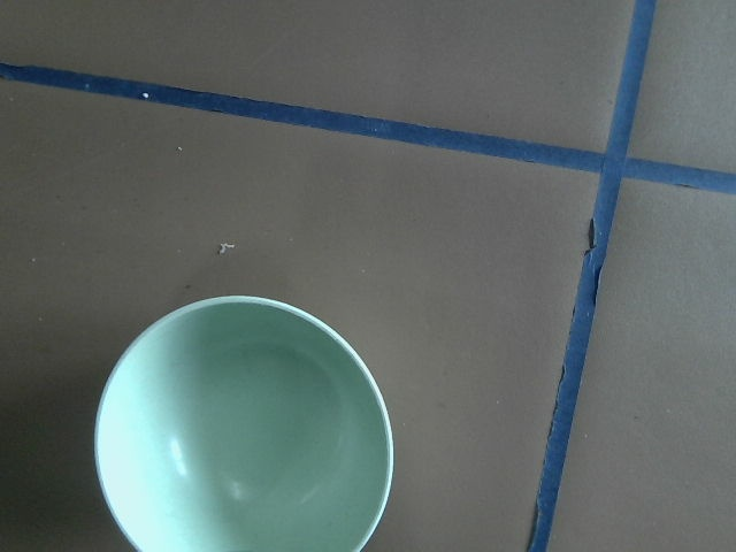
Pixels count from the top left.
Is the surface at 192,454 more than 20 cm from where the picture was taken?
A. Yes B. No
Answer:
A. Yes
Say the depth of the surface at 692,527.
A. 26.8 cm B. 16.7 cm
Answer:
A. 26.8 cm
What's the depth of the surface at 561,139 in this frame?
A. 49.7 cm B. 92.4 cm C. 26.8 cm
Answer:
C. 26.8 cm
Determine whether the surface at 715,373 is positioned at a distance of less than 50 cm from the camera.
A. No B. Yes
Answer:
B. Yes
